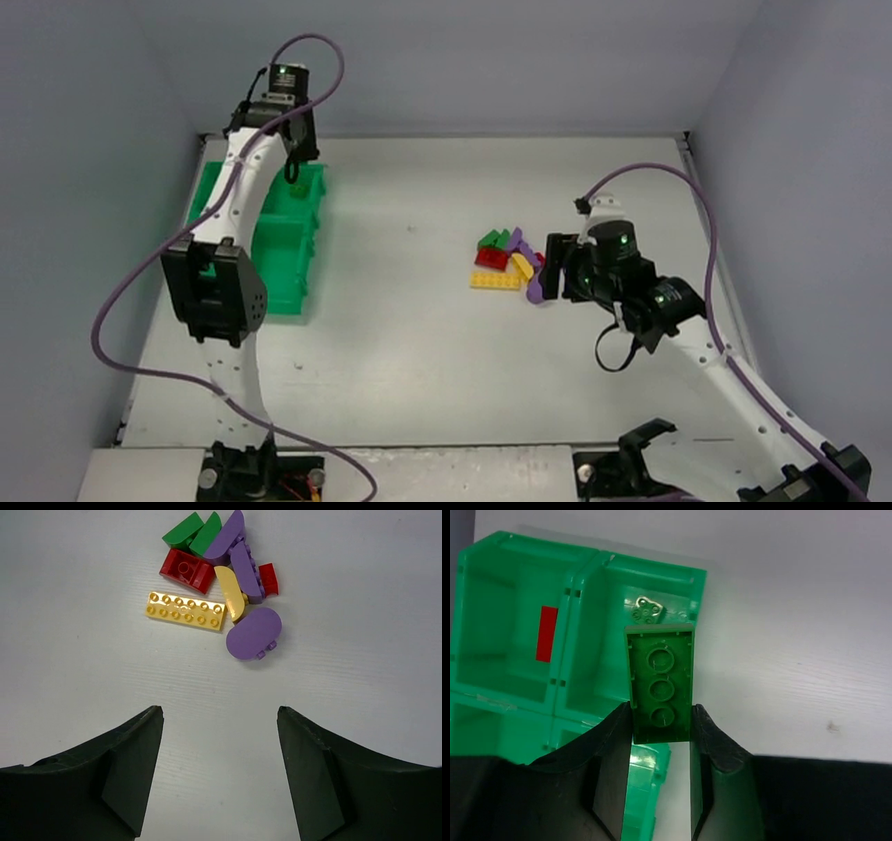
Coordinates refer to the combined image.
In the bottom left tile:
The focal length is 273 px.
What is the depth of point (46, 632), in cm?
36.3
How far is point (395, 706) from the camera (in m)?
0.284
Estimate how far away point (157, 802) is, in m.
0.330
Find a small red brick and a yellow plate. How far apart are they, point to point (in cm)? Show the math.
Small red brick: at (268, 579), depth ~ 29.7 cm
Yellow plate: at (186, 611), depth ~ 32.0 cm
Difference across the image ~ 9.7 cm
Depth difference = 32.0 - 29.7 = 2.3 cm
Total distance = sqrt(difference across the image**2 + depth difference**2) = sqrt(9.7**2 + 2.3**2) = 10.0 cm
